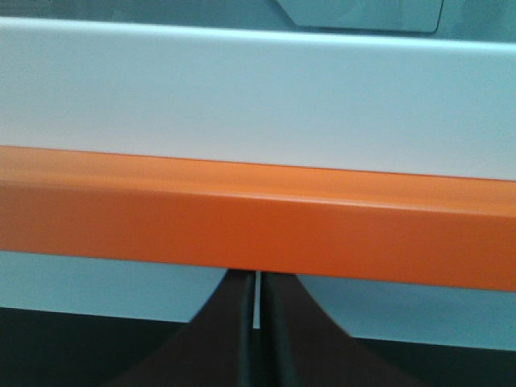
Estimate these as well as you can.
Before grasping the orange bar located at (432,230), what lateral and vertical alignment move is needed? Right by 4.0 cm and up by 2.6 cm.
